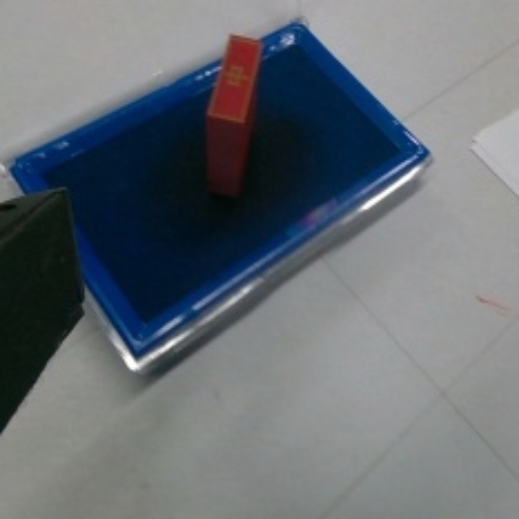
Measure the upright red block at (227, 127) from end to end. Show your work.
Physical span ≈ 5.0 cm
Endpoints: (220, 193), (239, 36)
Span in the image = √((239 − 220)² + (193 − 36)²) = 158 px
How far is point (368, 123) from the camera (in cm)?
19.3
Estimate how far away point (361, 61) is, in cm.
22.6
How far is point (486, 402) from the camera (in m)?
0.168
